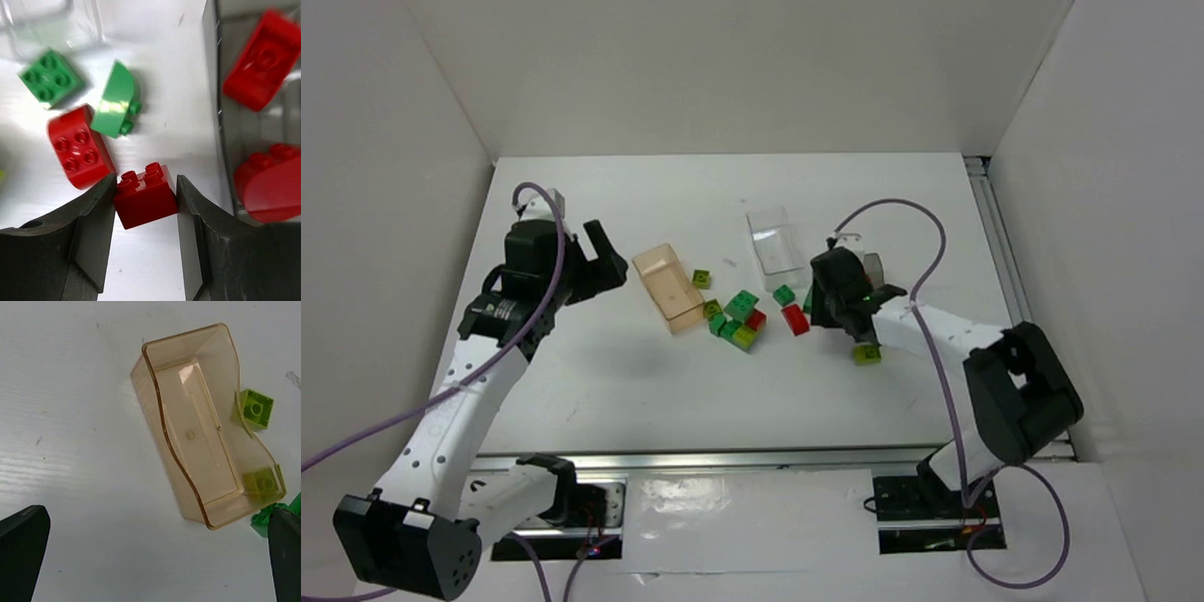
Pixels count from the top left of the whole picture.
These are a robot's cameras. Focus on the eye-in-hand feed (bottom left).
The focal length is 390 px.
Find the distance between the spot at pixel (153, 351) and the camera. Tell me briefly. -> Close to 33 centimetres.
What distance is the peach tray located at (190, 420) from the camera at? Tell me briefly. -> About 38 centimetres from the camera.
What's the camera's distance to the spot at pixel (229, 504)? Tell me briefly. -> Estimated at 38 centimetres.
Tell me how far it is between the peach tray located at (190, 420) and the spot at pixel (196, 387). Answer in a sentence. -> My estimate is 3 centimetres.
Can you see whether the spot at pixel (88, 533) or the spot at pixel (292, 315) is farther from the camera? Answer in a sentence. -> The more distant is the spot at pixel (292, 315).
